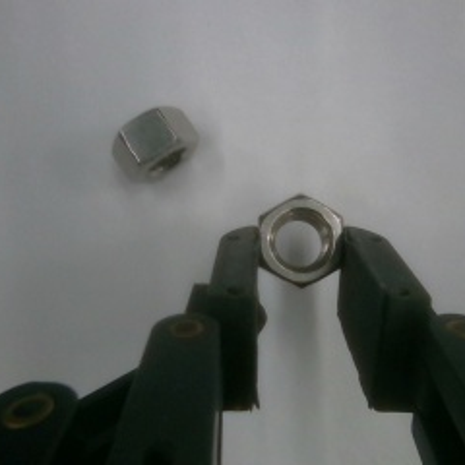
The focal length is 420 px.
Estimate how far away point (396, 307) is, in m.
0.070
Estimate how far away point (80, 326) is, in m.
0.126
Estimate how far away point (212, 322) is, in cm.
6.8
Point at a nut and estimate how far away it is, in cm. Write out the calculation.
Position in the image: (157, 140)
Edges: (121, 164), (187, 120)
Size in pixels = √((187 - 121)² + (164 - 120)²) = 79 px
True size ≈ 2.2 cm
Distance = focal length × true size / size in pixels = 420 × 2.2 / 79 = 11.7 cm
